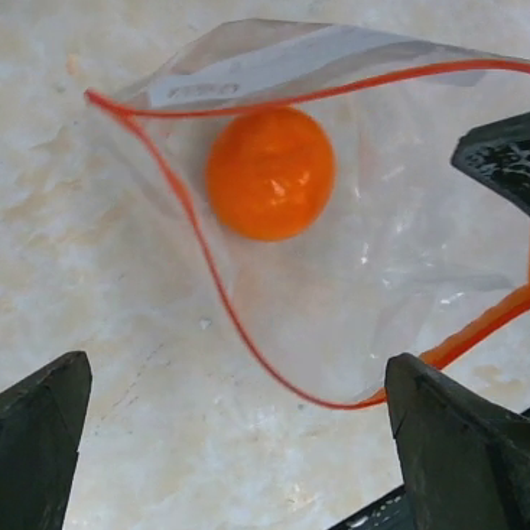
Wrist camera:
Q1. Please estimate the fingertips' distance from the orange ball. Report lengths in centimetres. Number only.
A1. 19.9

